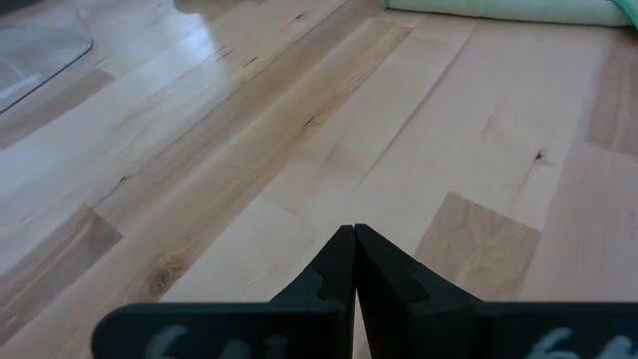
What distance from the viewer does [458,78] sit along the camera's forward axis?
23.0 cm

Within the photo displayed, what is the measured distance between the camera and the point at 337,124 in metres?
0.209

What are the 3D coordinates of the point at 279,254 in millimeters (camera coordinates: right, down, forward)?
(-20, 35, 156)

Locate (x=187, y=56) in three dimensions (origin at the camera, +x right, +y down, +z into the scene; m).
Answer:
(-0.114, -0.107, 0.272)

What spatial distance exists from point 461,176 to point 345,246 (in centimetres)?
11.8

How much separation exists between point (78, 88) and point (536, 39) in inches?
14.44

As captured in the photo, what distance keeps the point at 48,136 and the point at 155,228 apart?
12.7 cm

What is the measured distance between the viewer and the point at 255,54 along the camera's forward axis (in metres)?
0.267

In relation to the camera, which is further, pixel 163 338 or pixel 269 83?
pixel 269 83

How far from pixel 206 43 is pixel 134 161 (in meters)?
0.137

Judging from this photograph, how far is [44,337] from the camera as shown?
140 mm

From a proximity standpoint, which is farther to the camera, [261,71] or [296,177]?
[261,71]

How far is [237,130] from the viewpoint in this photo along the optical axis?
0.212 meters

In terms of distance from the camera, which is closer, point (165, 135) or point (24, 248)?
point (24, 248)

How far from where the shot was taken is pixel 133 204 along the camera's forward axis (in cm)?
18.0

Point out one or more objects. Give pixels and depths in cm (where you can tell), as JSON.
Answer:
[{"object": "clear bin", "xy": [35, 50]}, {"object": "table", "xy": [199, 60], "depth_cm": 26.8}]

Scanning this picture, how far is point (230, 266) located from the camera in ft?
0.506

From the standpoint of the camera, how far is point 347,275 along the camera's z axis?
2.72 inches
